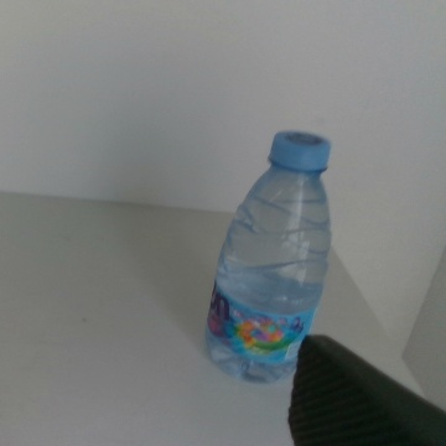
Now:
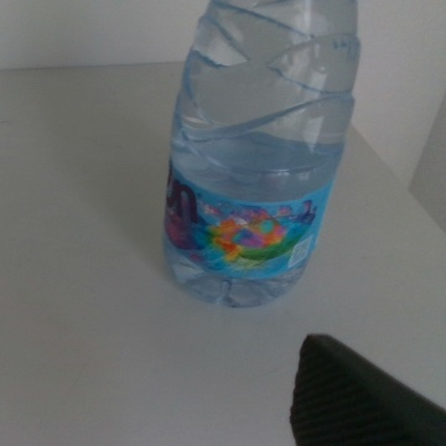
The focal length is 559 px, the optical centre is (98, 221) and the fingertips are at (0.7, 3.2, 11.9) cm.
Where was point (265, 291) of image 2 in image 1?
[270, 374]
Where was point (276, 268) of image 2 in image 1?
[277, 357]
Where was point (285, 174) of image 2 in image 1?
[284, 298]
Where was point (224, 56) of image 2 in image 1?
[252, 225]
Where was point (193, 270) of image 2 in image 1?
[225, 354]
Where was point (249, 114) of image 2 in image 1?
[265, 261]
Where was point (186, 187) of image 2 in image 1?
[223, 298]
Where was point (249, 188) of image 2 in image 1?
[262, 304]
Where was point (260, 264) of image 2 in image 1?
[267, 353]
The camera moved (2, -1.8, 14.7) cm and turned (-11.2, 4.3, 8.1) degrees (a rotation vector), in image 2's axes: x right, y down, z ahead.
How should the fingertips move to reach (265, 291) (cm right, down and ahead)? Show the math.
In image 1: (270, 374)
Lens distortion: small
Without the rotation = (270, 374) rotated by (11.2, -4.3, -8.1) degrees = (232, 238)
Shift in y = 238 - 291 = -53 px
Pixels from centre = 238 - 221 = 17 px
Depth = (focal length × move down - pixels from centre × move ahead) / shift = (559 × (-1.8) - 17 × 14.7) / (-53) = (-1006.2 - 249.9) / (-53) = -1256.1 / (-53) = 23.7 cm
Right of the camera = (x - centre x) × depth / focal length = (265 - 98) × 23.7 / 559 = 7.1 cm
Down from the camera = (y - centre y) × depth / focal length = (291 - 221) × 23.7 / 559 = 3.0 cm
Offset = (right, down, depth) - fingertips = (7.1, 3.0, 23.7) - (0.7, 3.2, 11.9) = (6.4, -0.2, 11.8) cm
Between the fingers? no
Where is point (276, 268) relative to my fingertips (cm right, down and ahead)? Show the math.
In image 1: (277, 357)
Lens distortion: small
Without the rotation = (277, 357) rotated by (11.2, -4.3, -8.1) degrees = (237, 222)
Shift in y = 222 - 268 = -46 px
Pixels from centre = 222 - 221 = 1 px
Depth = (focal length × move down - pixels from centre × move ahead) / shift = (559 × (-1.8) - 1 × 14.7) / (-46) = (-1006.2 - 14.7) / (-46) = -1020.9 / (-46) = 22.2 cm
Right of the camera = (x - centre x) × depth / focal length = (276 - 98) × 22.2 / 559 = 7.1 cm
Down from the camera = (y - centre y) × depth / focal length = (268 - 221) × 22.2 / 559 = 1.9 cm
Offset = (right, down, depth) - fingertips = (7.1, 1.9, 22.2) - (0.7, 3.2, 11.9) = (6.4, -1.3, 10.3) cm
Between the fingers? no
